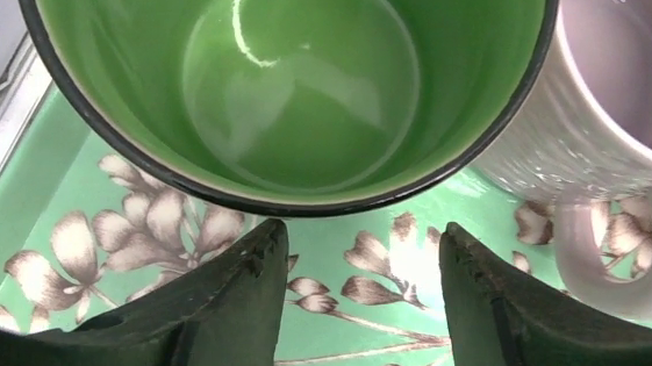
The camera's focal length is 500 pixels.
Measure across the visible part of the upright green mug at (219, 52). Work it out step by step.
Physical size ≈ 9.4 cm
Edge pixels: (38, 52), (545, 52)
Apparent size = 545 − 38 = 507 px
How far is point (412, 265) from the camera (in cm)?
20.1
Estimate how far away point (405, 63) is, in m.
0.161
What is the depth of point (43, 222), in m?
0.185
